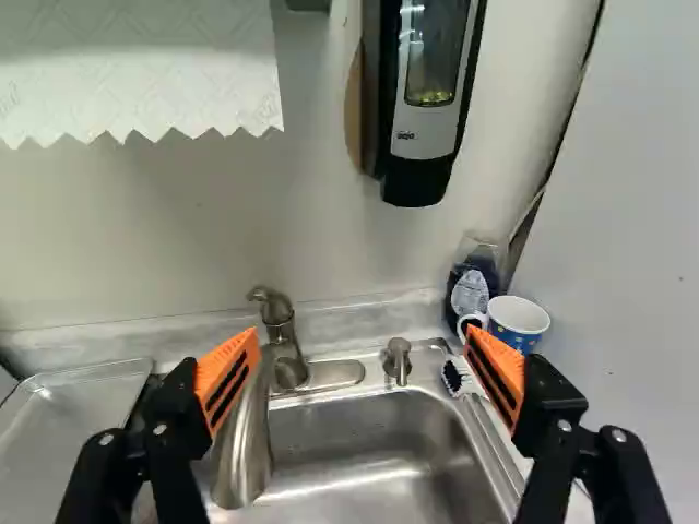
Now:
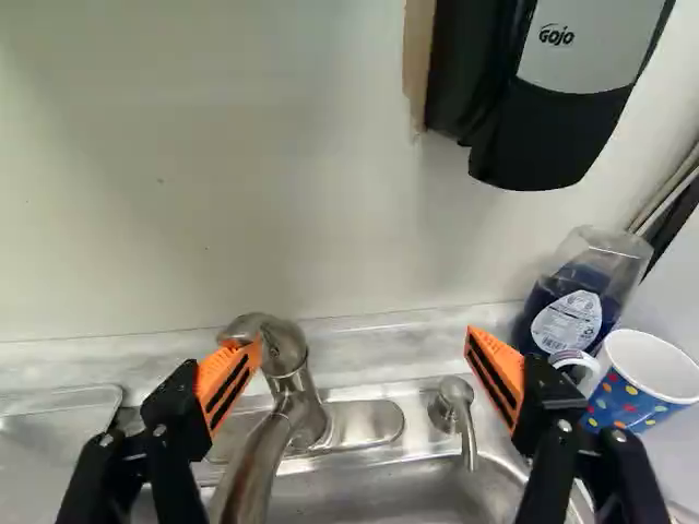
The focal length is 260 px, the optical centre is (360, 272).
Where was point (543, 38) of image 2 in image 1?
[399, 137]
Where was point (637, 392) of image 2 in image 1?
[504, 330]
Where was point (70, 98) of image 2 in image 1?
[149, 157]
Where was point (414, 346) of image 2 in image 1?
[372, 320]
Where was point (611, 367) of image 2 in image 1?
[489, 317]
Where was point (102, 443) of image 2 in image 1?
on the gripper
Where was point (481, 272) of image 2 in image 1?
[415, 263]
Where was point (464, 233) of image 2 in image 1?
[398, 236]
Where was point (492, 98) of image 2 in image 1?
[383, 162]
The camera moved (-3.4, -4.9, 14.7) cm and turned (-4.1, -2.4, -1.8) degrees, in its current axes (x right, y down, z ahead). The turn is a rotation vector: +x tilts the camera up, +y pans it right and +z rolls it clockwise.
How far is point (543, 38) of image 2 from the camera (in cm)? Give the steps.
Same point in image 1: (399, 137)
Lens distortion: too large to triangulate
Depth ≈ 13.0 cm
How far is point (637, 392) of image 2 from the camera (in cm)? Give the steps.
Same point in image 1: (504, 330)
Lens distortion: too large to triangulate
Depth ≈ 23.8 cm
